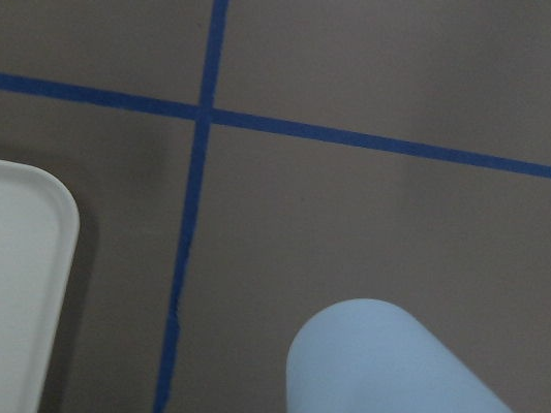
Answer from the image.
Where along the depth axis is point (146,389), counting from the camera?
Approx. 31.5 cm
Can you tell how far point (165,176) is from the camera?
Approx. 30.6 cm
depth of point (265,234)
Approx. 33.2 cm
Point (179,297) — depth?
Approx. 31.6 cm
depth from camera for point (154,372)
Approx. 31.6 cm
